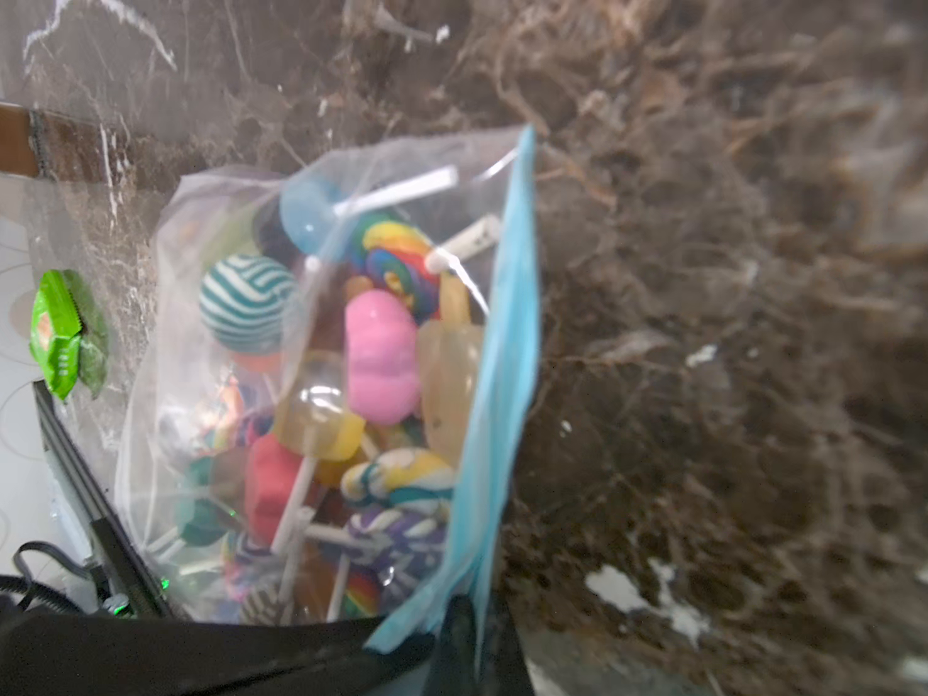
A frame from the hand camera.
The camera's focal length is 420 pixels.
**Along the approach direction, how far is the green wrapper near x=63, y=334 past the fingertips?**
Approximately 19.6 cm.

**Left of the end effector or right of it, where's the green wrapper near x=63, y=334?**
Left.

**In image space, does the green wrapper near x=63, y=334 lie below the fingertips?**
No.

